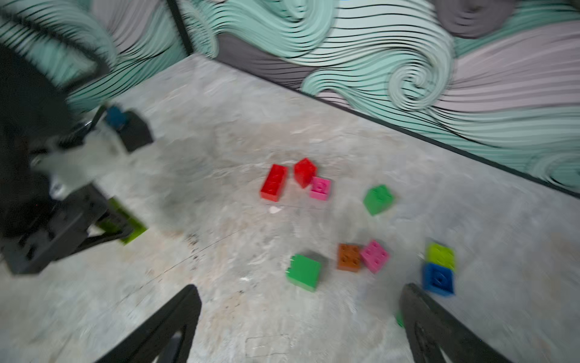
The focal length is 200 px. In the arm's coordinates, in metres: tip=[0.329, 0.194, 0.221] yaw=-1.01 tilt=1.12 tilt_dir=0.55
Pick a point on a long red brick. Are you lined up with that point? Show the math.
Long red brick: at (274, 182)
Where the gripper would land, going straight down: (293, 329)
Error right in the picture ≈ -0.038 m
Error up in the picture ≈ 0.206 m
Picture right, in the arm's axes = (cos(yaw), sin(yaw)) = (cos(-1.01), sin(-1.01)) = (0.532, -0.847)
Picture up, in the arm's axes = (-sin(yaw), cos(yaw)) = (0.847, 0.532)
Move = error right · picture right + error up · picture up = -0.038 · (0.532, -0.847) + 0.206 · (0.847, 0.532) = (0.154, 0.142) m
Target = tip + move = (0.329, 0.194) + (0.154, 0.142) = (0.483, 0.336) m
Distance to move = √(0.154² + 0.142²) = 0.209 m
Lined up (within 0.02 m)? 0.209 ≥ 0.02, so no
